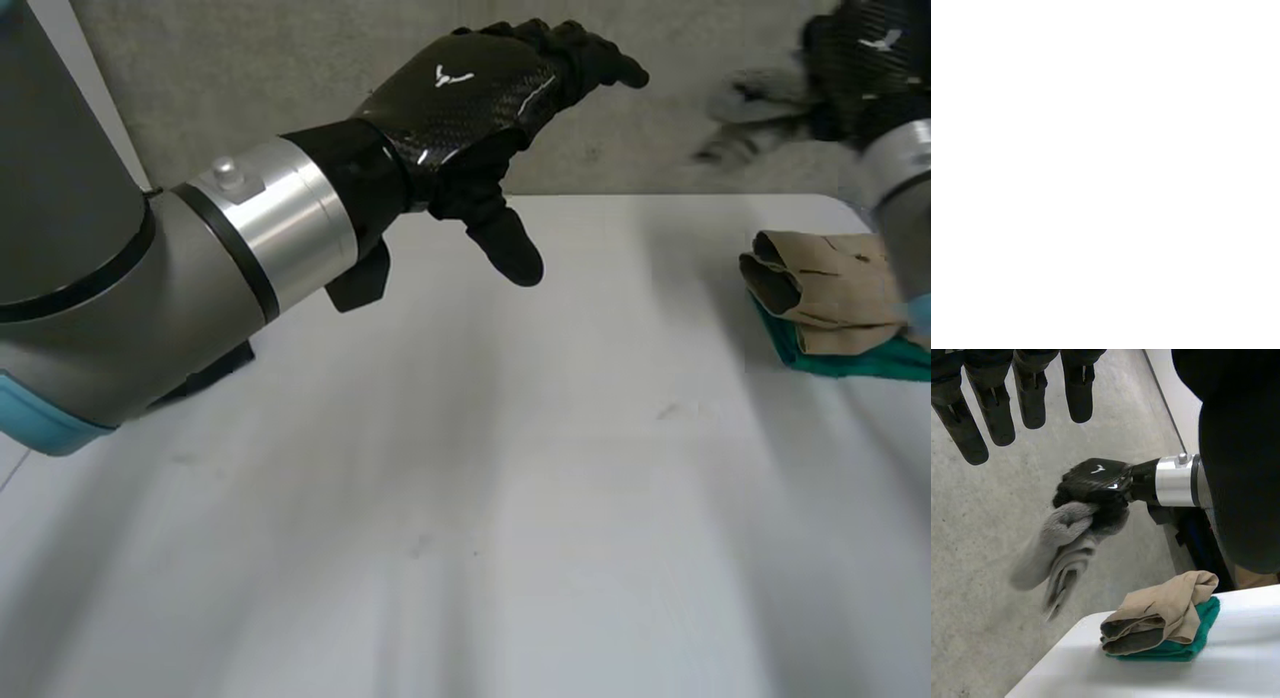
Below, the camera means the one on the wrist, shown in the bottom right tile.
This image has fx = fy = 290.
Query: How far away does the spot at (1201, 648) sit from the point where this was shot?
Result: about 533 millimetres
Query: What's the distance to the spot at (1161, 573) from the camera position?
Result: about 1549 millimetres
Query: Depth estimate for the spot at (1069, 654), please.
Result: about 728 millimetres
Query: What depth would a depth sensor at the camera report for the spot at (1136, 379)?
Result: about 2184 millimetres
